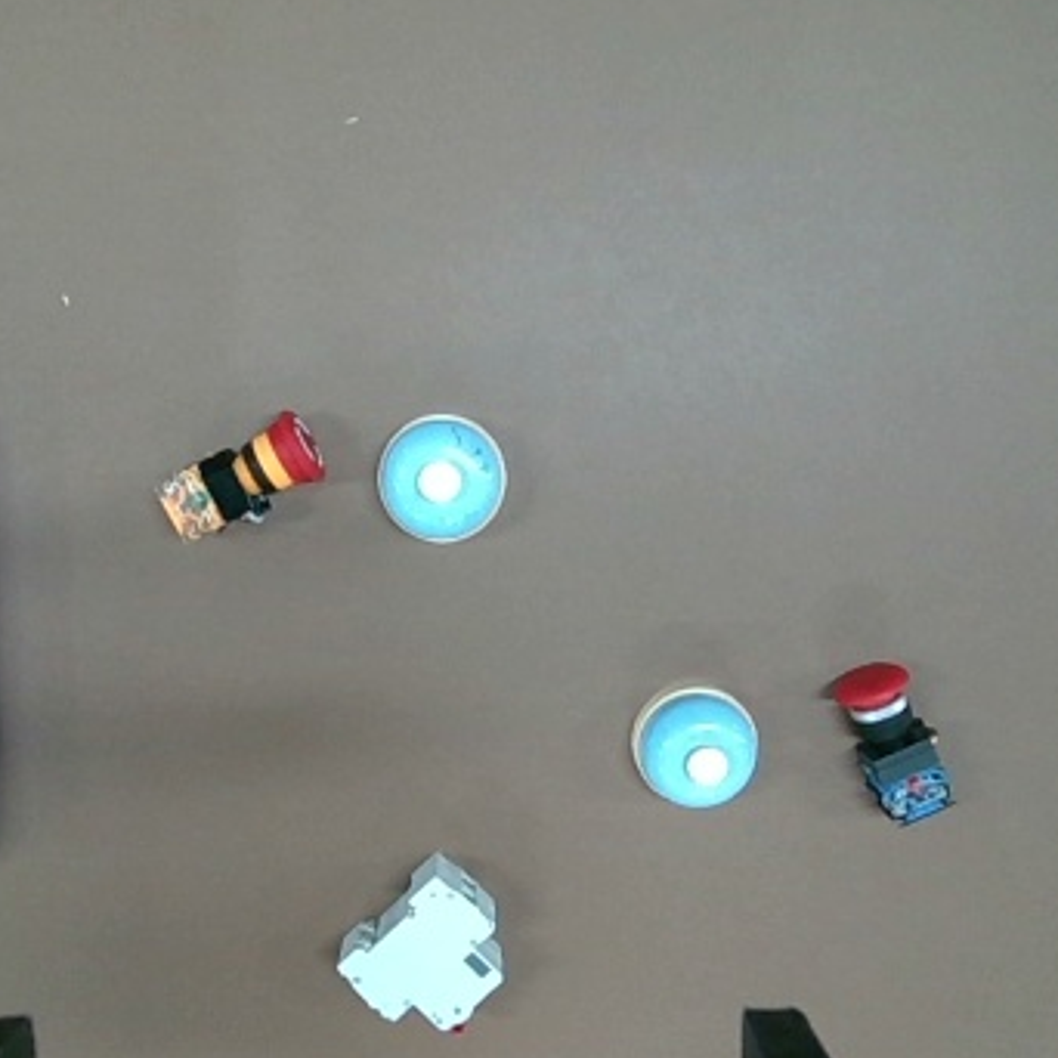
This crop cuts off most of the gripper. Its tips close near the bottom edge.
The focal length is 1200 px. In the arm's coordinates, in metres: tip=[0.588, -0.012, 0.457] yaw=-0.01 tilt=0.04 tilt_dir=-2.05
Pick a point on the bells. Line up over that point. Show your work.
Bells: at (440, 481)
Going straight down, the gripper lands at: (454, 581)
Offset right in the image ~ -0.005 m
Offset up in the image ~ 0.053 m
Image right, in the arm's axes = (cos(yaw), sin(yaw)) = (cos(-0.01), sin(-0.01)) = (1.000, -0.010)
Image up, in the arm's axes = (-sin(yaw), cos(yaw)) = (0.010, 1.000)
Move = offset right * image right + offset up * image up = -0.005 * (1.000, -0.010) + 0.053 * (0.010, 1.000) = (-0.004, 0.053) m
Goal = tip + move = (0.588, -0.012) + (-0.004, 0.053) = (0.584, 0.041) m
Length of the move = sqrt((-0.004)**2 + 0.053**2) = 0.053 m
Lined up to begin with (within 0.02 m)? 0.053 >= 0.02, so no
